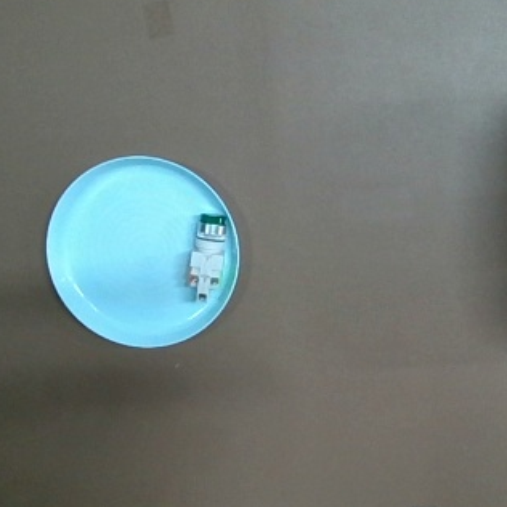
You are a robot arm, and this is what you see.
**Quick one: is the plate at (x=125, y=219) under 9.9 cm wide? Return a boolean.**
False

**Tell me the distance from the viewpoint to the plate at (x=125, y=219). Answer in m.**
0.599

